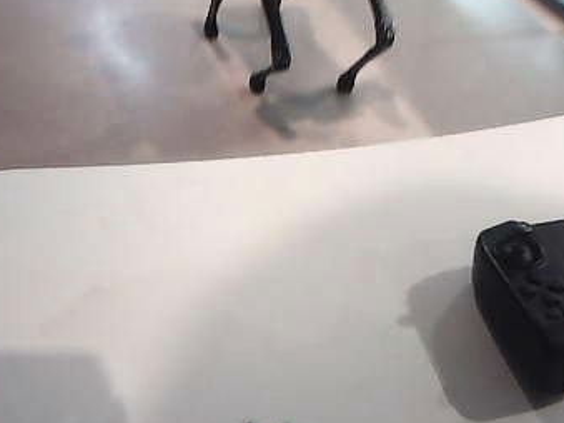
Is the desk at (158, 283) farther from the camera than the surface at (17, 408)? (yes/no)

yes

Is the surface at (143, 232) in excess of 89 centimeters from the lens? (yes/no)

no

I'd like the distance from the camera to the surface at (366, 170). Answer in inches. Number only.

22.8

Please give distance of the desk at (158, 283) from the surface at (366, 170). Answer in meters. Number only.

0.187

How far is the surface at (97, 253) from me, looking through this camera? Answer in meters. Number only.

0.505

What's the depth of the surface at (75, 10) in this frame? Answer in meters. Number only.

2.408

